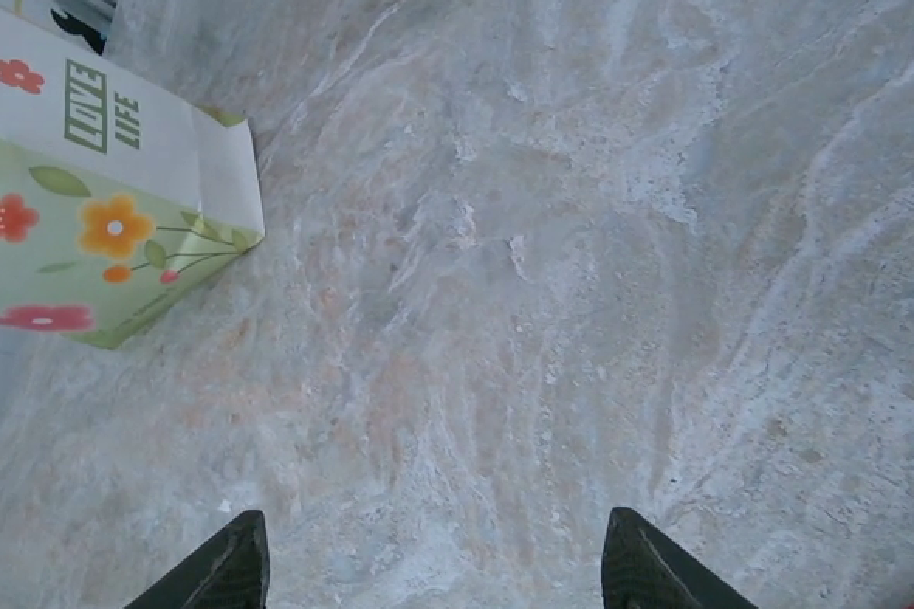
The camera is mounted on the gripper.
[request] In a straight line, how far is the paper bag at (85, 196) from the fingertips?
[reply] 0.338 metres.
